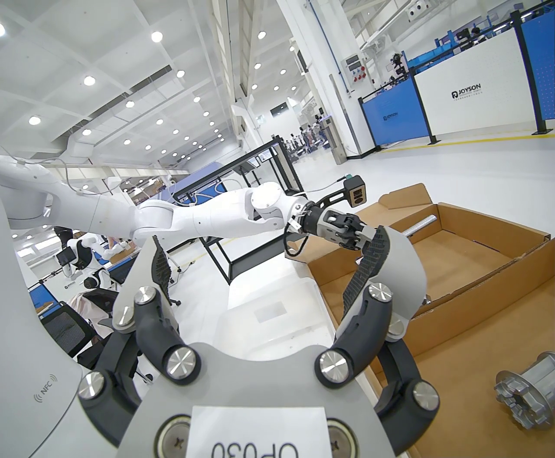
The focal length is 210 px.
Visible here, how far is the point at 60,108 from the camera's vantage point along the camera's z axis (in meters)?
3.657

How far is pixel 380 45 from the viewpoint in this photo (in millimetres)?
4524

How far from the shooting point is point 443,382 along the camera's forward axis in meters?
0.228

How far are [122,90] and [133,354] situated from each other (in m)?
5.579

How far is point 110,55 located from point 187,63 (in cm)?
149.5

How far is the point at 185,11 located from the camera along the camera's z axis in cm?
321.7

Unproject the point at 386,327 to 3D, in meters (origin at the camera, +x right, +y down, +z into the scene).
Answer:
(0.041, 0.035, 0.071)

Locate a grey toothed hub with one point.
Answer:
(526, 397)

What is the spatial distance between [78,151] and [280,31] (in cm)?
528.9

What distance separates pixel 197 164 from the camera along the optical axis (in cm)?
593.7

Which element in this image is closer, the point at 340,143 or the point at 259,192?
the point at 259,192

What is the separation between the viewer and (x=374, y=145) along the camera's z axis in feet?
13.804

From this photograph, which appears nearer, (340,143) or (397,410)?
(397,410)

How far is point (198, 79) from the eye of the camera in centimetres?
497.2

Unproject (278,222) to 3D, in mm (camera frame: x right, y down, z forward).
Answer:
(25, -3, 476)

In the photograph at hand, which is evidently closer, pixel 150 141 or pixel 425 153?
pixel 425 153

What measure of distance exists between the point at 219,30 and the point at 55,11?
240.9cm

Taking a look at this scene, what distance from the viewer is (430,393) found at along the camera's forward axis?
62 millimetres
